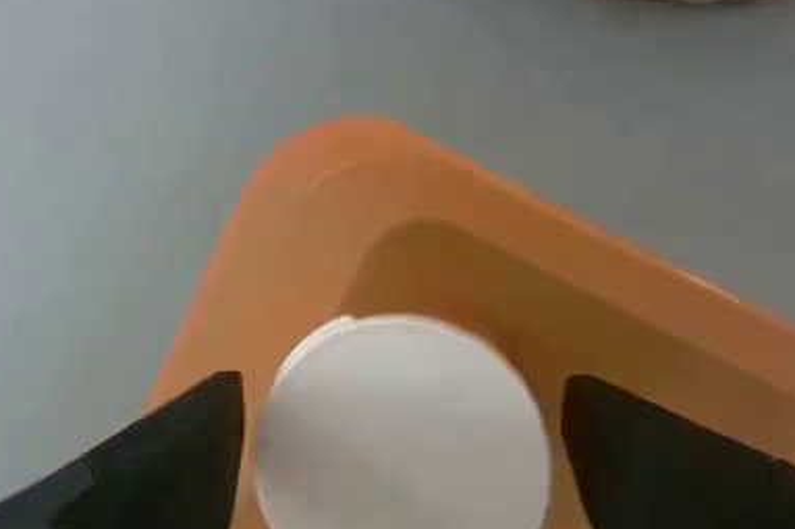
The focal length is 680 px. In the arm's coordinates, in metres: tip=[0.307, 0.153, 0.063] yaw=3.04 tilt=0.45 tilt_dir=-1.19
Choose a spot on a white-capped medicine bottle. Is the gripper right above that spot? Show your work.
White-capped medicine bottle: at (401, 455)
Going straight down, the gripper lands at: (408, 401)
Error right in the picture ~ 0.001 m
Error up in the picture ~ -0.006 m
Picture right, in the arm's axes = (cos(yaw), sin(yaw)) = (cos(3.04), sin(3.04)) = (-0.995, 0.101)
Picture up, in the arm's axes = (-sin(yaw), cos(yaw)) = (-0.101, -0.995)
Move = error right * picture right + error up * picture up = 0.001 * (-0.995, 0.101) + (-0.006) * (-0.101, -0.995) = (0.000, 0.006) m
New position = tip + move = (0.307, 0.153) + (0.000, 0.006) = (0.307, 0.159) m
Length of the move = sqrt(0.000**2 + 0.006**2) = 0.006 m
Lined up (within 0.02 m)? 0.006 < 0.02, so yes
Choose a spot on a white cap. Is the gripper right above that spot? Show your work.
White cap: at (297, 465)
Going straight down, the gripper lands at: (408, 401)
Error right in the picture ~ -0.015 m
Error up in the picture ~ -0.009 m
Picture right, in the arm's axes = (cos(yaw), sin(yaw)) = (cos(3.04), sin(3.04)) = (-0.995, 0.101)
Picture up, in the arm's axes = (-sin(yaw), cos(yaw)) = (-0.101, -0.995)
Move = error right * picture right + error up * picture up = -0.015 * (-0.995, 0.101) + (-0.009) * (-0.101, -0.995) = (0.016, 0.007) m
New position = tip + move = (0.307, 0.153) + (0.016, 0.007) = (0.323, 0.160) m
Length of the move = sqrt(0.016**2 + 0.007**2) = 0.017 m
Lined up (within 0.02 m)? 0.017 < 0.02, so yes
